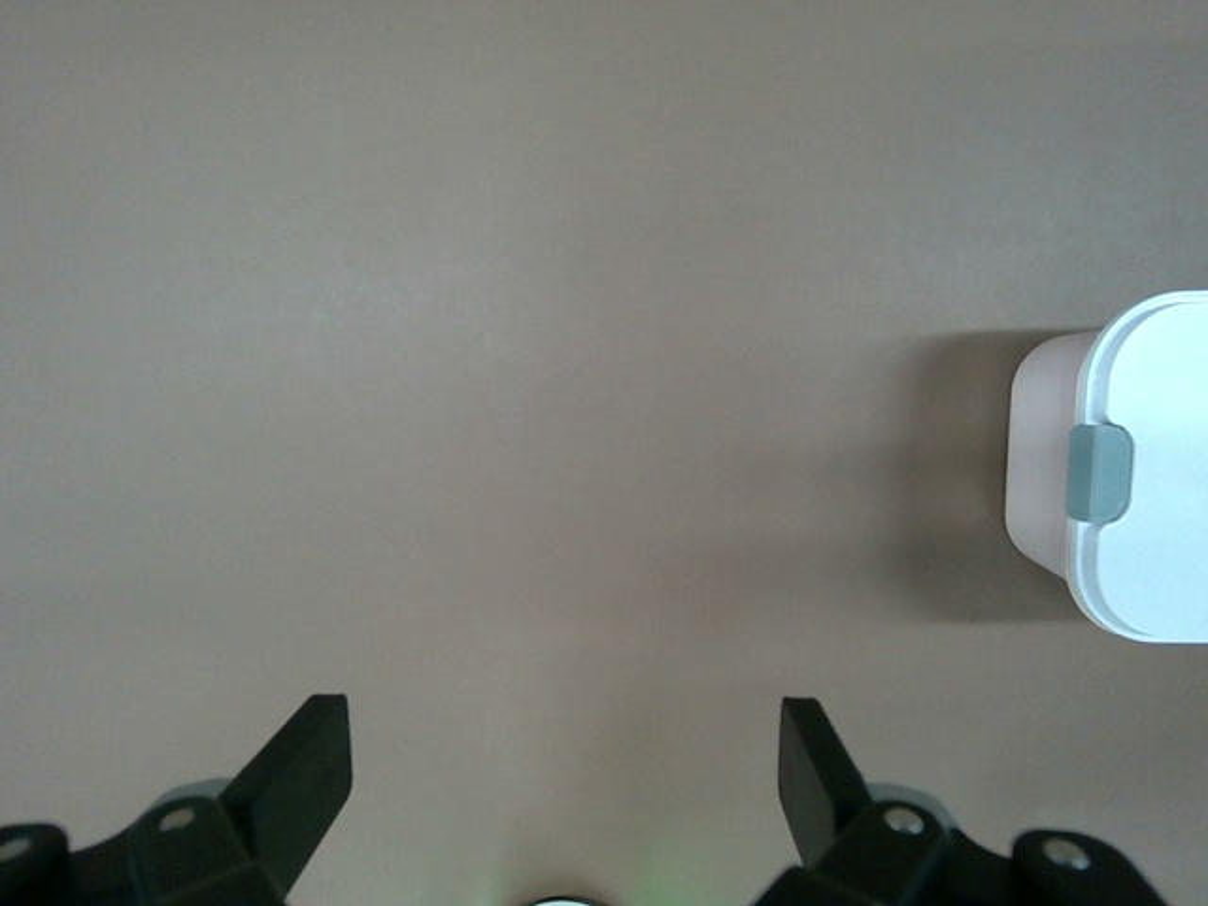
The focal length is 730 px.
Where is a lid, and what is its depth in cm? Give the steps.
Pixel: (1139, 444)
Edges: (1137, 306), (1137, 638)
Size in pixels = 638 − 306 = 332 px
Actual size ≈ 22.8 cm
Depth = focal length × actual size / size in pixels = 730 × 22.8 / 332 = 50.1 cm
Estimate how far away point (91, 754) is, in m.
0.668
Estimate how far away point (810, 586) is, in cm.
65.6
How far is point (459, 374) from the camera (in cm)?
62.7
